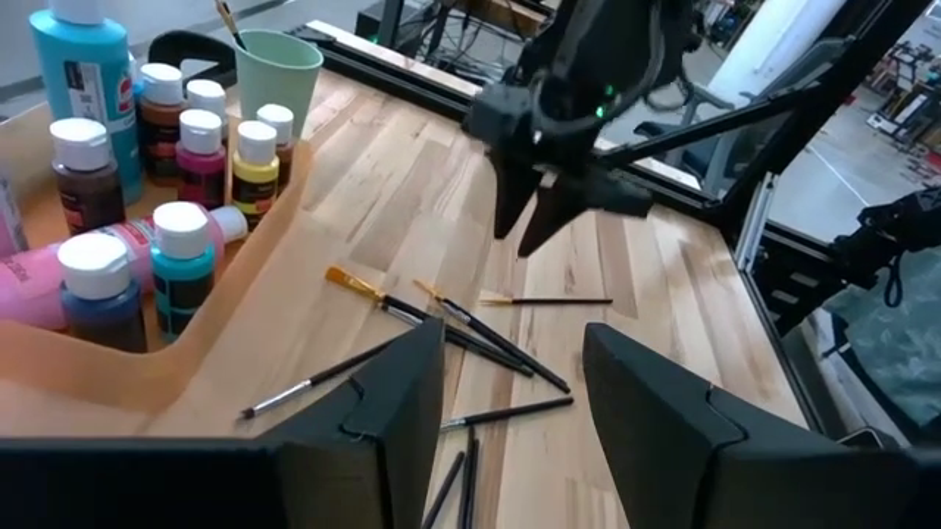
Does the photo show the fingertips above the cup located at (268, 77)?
no
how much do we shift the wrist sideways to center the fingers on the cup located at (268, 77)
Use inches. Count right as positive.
-8.0
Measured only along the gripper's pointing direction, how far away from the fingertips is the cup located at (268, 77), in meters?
0.379
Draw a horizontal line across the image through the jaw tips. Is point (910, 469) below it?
yes
